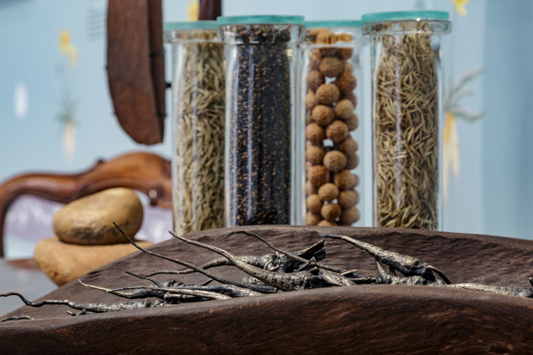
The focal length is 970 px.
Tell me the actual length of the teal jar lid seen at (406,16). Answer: Maybe 2.3 inches.
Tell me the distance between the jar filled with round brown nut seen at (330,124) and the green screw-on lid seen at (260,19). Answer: Straight line: 3.5 inches.
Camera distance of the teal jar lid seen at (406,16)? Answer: I'd estimate 25.9 inches.
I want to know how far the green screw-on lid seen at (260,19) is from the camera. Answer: I'd estimate 26.6 inches.
